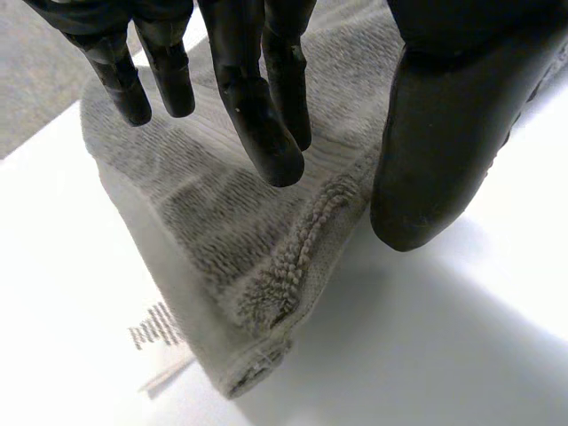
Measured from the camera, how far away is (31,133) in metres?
0.597

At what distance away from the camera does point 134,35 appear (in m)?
0.623

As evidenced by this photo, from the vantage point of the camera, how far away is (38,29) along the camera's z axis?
0.549 metres

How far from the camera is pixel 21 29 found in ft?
1.767

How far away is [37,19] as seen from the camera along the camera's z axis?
0.546 meters

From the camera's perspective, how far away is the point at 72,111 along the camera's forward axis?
570mm

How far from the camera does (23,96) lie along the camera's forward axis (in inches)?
22.53

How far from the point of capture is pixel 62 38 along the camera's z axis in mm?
569

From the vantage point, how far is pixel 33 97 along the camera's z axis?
57.9 centimetres
